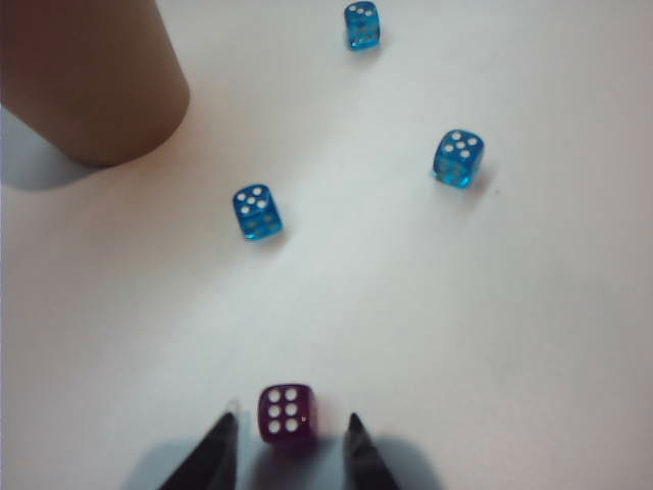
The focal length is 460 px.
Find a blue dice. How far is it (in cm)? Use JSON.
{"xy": [255, 208], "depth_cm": 13.2}
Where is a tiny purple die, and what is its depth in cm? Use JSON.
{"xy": [287, 405], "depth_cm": 10.5}
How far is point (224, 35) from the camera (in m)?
0.190
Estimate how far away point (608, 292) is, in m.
0.119
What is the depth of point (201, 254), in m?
0.142
